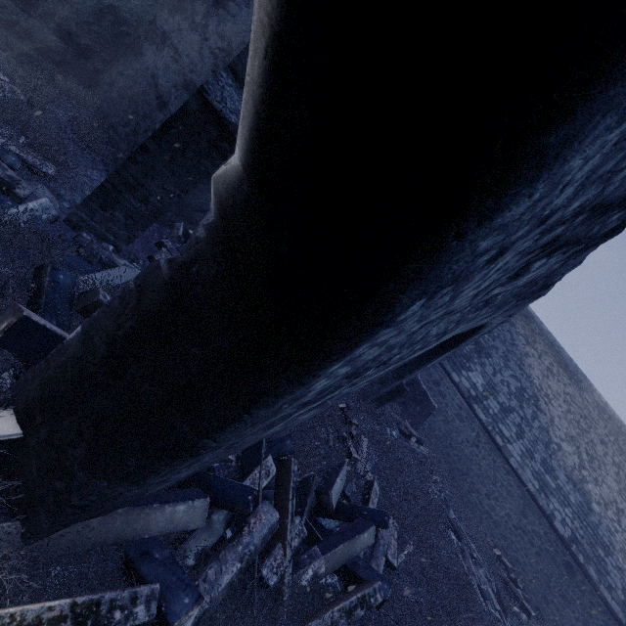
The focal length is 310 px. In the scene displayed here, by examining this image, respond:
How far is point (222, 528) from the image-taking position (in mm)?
2547

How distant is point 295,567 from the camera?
120 inches

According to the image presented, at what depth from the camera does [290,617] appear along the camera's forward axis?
8.87 ft

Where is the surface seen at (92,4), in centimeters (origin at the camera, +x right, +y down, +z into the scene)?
(-312, -437, 443)

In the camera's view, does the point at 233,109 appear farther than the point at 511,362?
No

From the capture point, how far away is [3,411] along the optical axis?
5.54 ft

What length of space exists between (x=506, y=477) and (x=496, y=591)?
443 cm

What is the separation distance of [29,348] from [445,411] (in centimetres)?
1524

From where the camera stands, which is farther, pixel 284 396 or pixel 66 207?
pixel 66 207

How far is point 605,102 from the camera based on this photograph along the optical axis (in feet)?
1.53

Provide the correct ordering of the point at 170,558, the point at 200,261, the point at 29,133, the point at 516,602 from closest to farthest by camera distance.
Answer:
the point at 200,261, the point at 170,558, the point at 29,133, the point at 516,602

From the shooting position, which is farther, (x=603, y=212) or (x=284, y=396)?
(x=603, y=212)

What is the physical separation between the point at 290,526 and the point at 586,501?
17.1 m

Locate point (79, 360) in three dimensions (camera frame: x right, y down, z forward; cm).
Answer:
(-118, 24, 159)

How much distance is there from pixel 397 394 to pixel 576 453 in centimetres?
1233

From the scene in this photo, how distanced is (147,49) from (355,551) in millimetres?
7676

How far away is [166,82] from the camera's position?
4.66 metres

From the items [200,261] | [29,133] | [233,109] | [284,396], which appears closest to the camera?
[284,396]

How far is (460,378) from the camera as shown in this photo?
46.9ft

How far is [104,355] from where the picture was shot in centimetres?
152

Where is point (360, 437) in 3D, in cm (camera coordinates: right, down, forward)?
(102, 267, 670)

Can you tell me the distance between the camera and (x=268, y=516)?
2812mm

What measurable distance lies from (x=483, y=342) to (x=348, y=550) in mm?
15034
